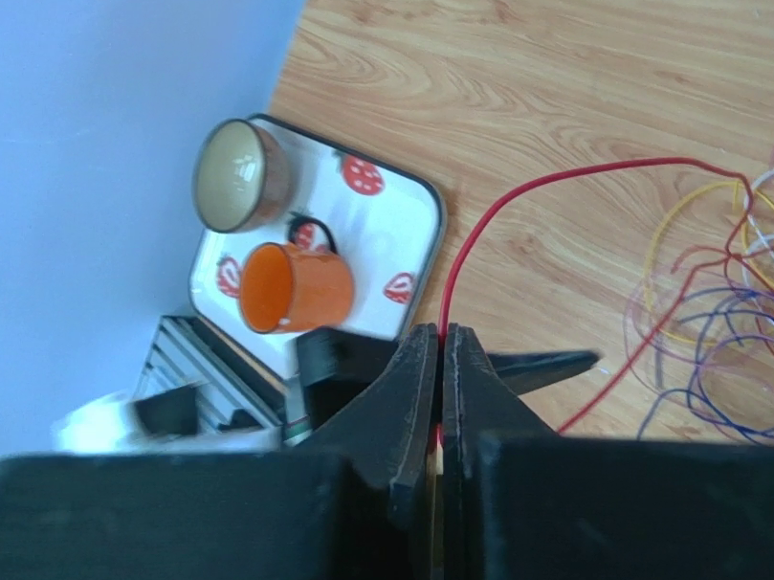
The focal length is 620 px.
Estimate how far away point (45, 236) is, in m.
0.71
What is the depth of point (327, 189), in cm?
68.9
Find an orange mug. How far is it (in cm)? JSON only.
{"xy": [297, 283], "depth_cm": 57.8}
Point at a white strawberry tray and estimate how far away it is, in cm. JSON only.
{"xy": [364, 207], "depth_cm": 65.2}
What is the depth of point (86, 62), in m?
0.66
